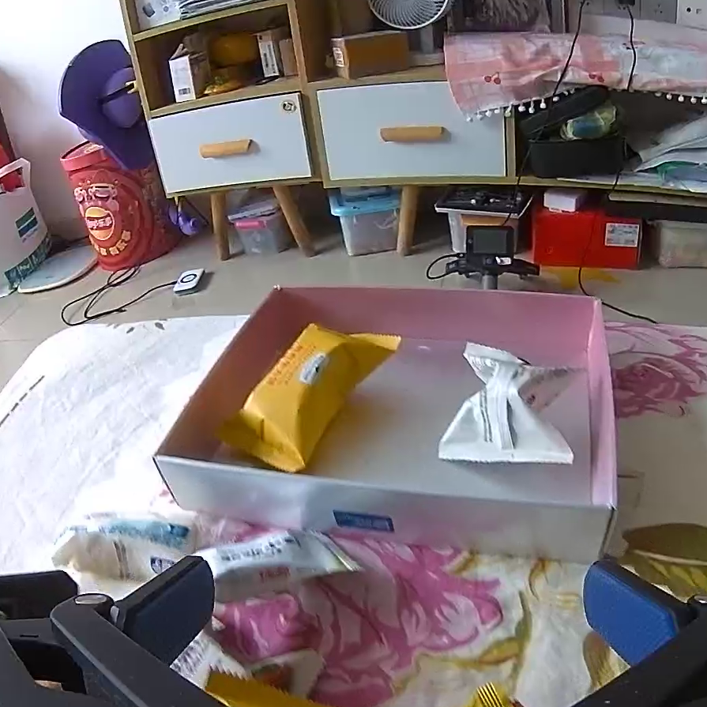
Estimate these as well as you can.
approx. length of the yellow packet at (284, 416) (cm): 10
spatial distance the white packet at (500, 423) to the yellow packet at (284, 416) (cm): 13
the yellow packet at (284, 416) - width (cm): 5
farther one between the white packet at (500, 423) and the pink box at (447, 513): white packet
